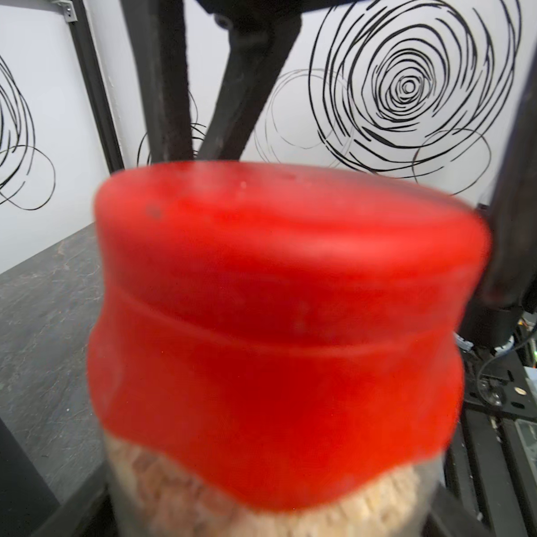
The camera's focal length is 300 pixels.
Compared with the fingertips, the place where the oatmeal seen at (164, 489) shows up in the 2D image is lower.
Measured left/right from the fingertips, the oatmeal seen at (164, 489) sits 0.6 inches left.
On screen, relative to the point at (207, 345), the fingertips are lower.
